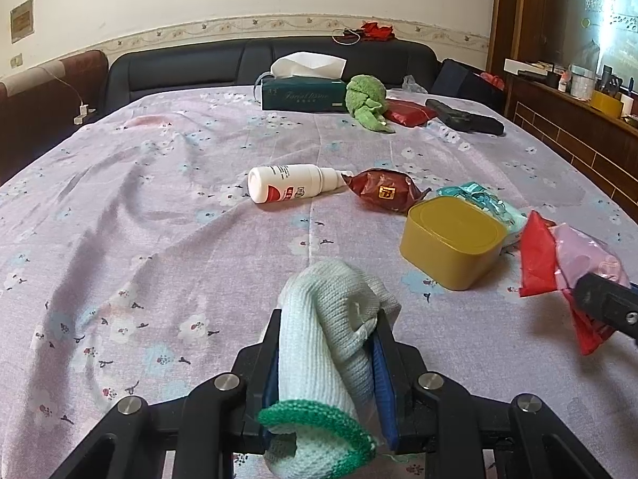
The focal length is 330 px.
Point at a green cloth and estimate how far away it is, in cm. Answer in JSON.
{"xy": [365, 97], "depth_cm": 49.3}
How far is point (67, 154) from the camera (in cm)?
38.2
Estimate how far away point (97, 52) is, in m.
1.411
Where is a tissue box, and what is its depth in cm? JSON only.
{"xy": [301, 92], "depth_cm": 50.8}
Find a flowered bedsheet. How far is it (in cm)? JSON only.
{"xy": [117, 226], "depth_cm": 23.0}
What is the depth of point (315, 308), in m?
0.092
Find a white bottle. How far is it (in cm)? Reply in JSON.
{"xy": [290, 181], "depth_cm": 26.9}
